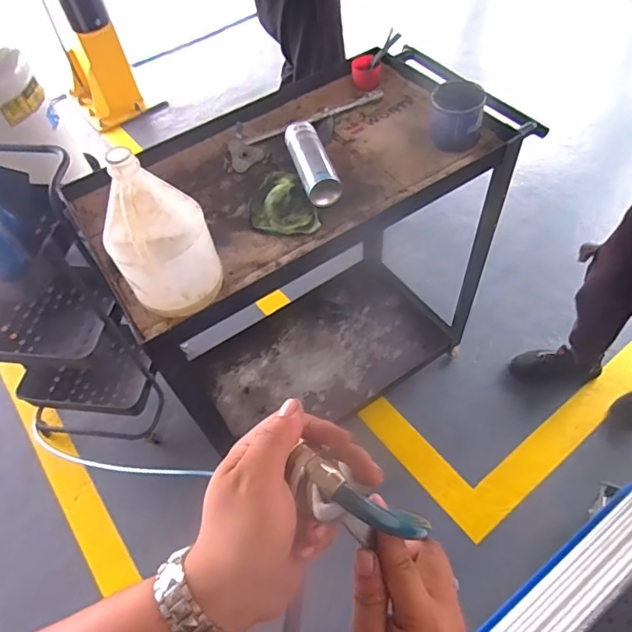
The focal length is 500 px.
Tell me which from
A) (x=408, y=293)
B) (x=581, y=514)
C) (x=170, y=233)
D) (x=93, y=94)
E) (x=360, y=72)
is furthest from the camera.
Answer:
(x=93, y=94)

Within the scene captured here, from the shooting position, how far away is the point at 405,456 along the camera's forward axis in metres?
1.451

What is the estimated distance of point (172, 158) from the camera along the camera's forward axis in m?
1.041

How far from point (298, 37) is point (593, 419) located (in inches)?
56.43

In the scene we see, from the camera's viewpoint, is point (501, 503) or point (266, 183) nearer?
point (266, 183)

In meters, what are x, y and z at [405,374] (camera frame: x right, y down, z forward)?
(0.276, 0.180, 1.520)

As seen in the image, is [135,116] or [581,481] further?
[135,116]

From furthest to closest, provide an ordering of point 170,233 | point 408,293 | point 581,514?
point 408,293
point 581,514
point 170,233

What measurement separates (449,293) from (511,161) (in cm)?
85.2

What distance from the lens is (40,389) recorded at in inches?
59.67

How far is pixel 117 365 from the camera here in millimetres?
1565

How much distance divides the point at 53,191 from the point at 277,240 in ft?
1.527

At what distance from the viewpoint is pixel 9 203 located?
41.87 inches

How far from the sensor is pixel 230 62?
261.5cm

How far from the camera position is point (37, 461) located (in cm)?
152.6

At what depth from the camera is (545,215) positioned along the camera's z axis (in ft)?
6.024

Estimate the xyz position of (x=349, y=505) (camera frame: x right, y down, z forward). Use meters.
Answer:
(0.021, 0.118, 0.307)

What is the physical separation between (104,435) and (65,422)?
5.18 inches

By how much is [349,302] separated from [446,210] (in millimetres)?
518

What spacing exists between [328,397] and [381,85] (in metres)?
0.880

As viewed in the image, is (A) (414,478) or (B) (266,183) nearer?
(B) (266,183)

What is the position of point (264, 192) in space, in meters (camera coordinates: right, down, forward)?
(-0.100, -0.238, 0.955)

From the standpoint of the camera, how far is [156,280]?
28.26 inches
